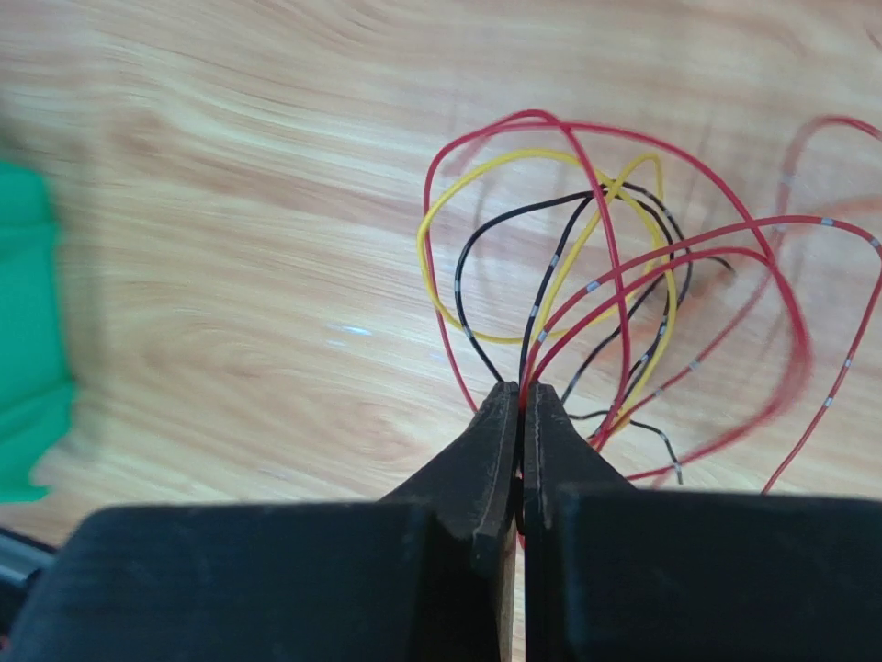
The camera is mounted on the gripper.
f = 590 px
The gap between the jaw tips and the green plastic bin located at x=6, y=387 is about 276 millimeters.
